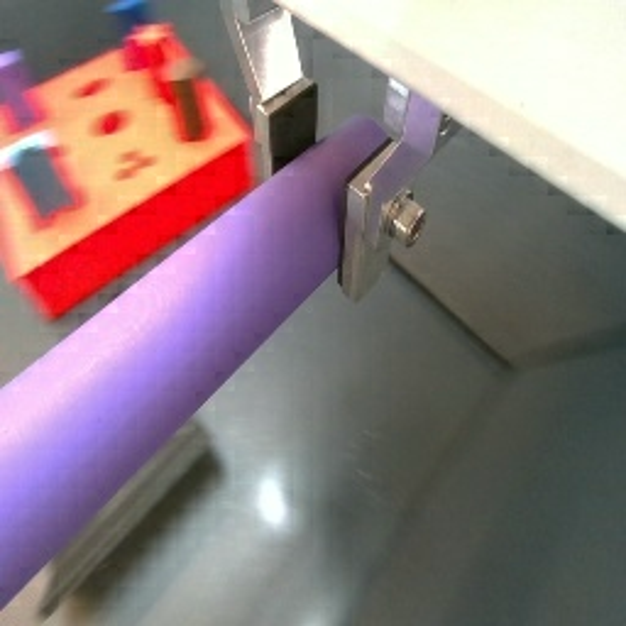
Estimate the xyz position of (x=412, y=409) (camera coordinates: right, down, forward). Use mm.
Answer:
(83, 57, 300)

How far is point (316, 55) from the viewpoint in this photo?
41.1 centimetres

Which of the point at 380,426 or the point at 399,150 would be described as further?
the point at 380,426

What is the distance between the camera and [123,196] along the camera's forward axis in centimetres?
35.4

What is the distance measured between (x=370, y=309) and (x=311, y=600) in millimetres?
182

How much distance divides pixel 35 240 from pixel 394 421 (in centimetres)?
33.0

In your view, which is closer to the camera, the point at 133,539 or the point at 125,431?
the point at 125,431

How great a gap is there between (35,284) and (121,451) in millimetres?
306

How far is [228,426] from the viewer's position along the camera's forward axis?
0.302 metres

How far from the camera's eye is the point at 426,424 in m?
0.295

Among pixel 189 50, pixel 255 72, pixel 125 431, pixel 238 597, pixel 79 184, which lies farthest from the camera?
pixel 189 50

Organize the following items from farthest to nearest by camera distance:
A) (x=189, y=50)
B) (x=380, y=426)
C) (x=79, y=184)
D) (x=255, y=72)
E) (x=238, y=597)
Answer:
1. (x=189, y=50)
2. (x=79, y=184)
3. (x=380, y=426)
4. (x=238, y=597)
5. (x=255, y=72)

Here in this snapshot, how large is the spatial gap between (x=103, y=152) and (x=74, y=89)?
0.375 ft

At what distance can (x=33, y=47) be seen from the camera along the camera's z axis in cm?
52.2

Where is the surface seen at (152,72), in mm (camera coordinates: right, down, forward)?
(-161, -190, 397)

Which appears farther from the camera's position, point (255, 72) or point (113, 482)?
point (255, 72)

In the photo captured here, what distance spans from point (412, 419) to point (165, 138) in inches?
12.43

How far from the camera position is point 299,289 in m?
0.119

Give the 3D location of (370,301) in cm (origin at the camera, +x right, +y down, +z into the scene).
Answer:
(5.9, -0.8, 34.8)

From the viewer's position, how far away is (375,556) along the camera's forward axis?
256 millimetres

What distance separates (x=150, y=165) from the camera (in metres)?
0.373

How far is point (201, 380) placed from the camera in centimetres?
10.3

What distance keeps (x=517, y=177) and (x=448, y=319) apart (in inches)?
5.56
